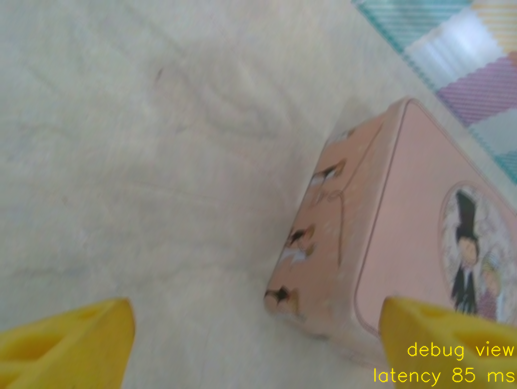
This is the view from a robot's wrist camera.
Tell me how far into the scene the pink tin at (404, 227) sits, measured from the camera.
19.8 cm.

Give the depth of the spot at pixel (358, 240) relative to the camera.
18.1 cm.

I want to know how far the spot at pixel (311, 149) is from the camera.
29.1 cm.

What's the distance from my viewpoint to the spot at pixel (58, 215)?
17.7 cm.

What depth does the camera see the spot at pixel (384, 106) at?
37.0 cm.

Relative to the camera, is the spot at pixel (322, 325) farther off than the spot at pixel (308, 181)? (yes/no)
No.

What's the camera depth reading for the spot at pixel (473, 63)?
42.1 cm.

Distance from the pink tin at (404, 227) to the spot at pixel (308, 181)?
10.0 cm.

